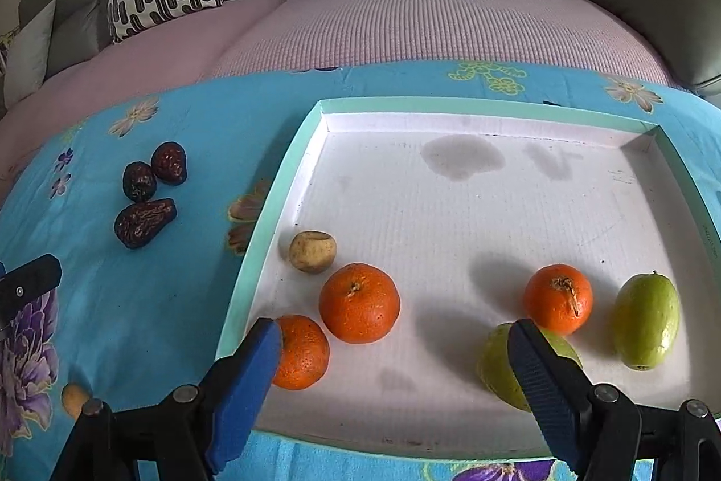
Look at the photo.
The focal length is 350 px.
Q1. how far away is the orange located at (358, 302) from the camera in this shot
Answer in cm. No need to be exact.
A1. 15

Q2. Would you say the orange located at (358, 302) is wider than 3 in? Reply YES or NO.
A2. NO

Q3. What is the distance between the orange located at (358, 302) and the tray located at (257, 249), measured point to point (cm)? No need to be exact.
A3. 7

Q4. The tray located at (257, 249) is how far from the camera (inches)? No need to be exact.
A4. 7

